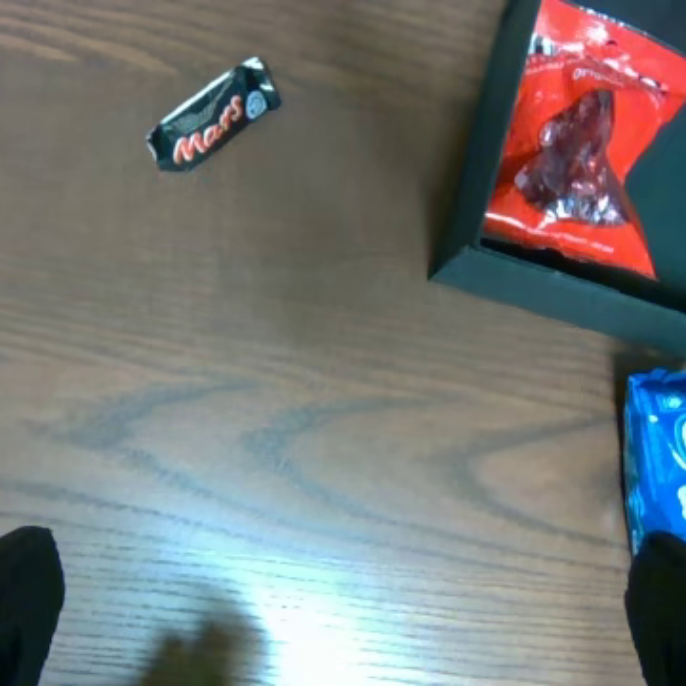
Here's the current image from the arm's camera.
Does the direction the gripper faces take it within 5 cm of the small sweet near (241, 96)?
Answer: no
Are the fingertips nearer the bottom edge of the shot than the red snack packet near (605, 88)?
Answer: yes
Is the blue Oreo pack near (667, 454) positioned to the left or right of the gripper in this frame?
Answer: right
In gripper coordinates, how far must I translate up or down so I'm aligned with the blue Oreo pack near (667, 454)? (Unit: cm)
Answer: down 13.0 cm
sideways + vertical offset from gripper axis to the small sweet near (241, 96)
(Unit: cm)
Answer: left 5.6 cm, up 4.4 cm
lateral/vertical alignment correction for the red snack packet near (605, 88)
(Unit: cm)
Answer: right 14.8 cm, up 4.9 cm
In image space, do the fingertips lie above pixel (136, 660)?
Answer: yes
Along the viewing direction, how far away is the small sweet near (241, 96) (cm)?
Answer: 35.1 cm
